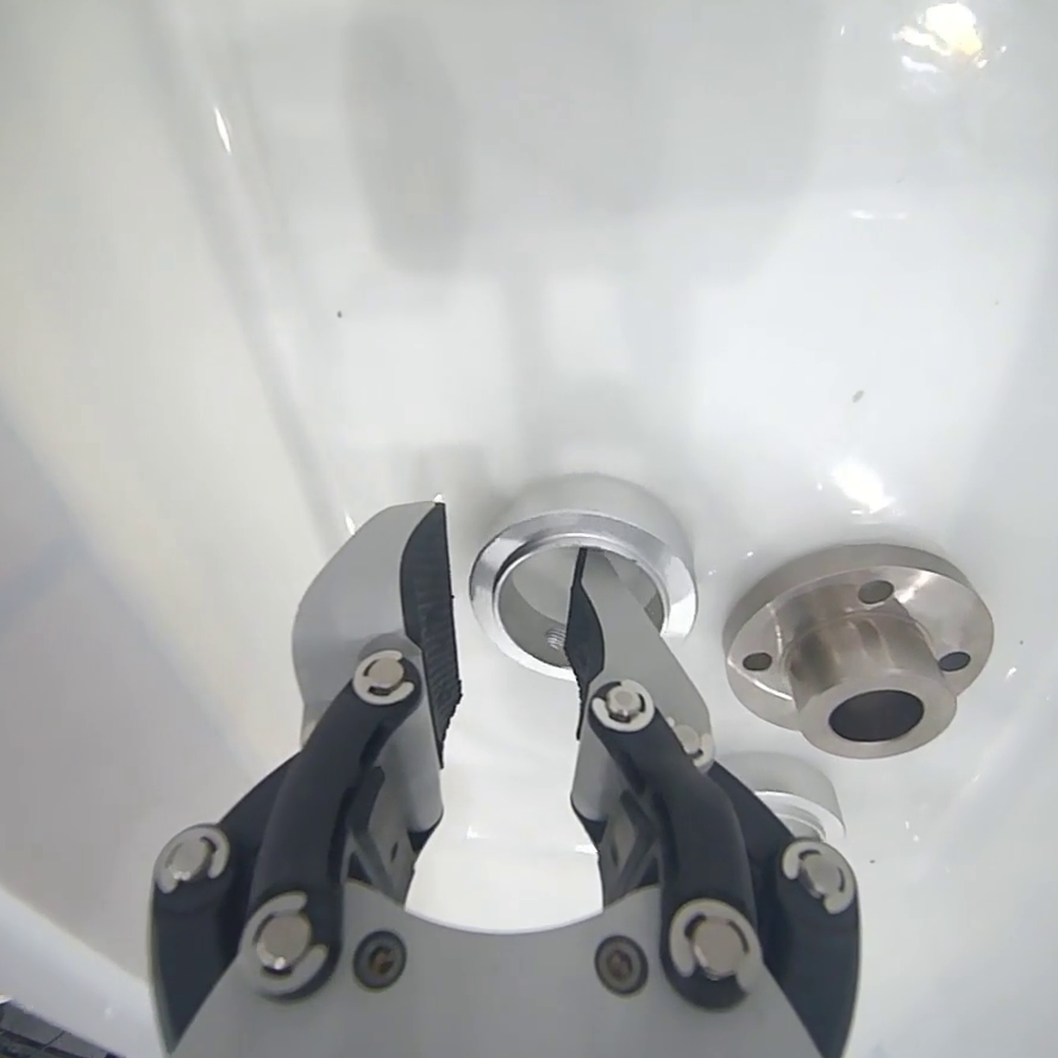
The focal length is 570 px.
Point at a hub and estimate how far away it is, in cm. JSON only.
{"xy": [855, 653], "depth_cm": 11.2}
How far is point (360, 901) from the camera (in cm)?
6.4
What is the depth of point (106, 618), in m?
0.166
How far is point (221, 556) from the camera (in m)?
0.153
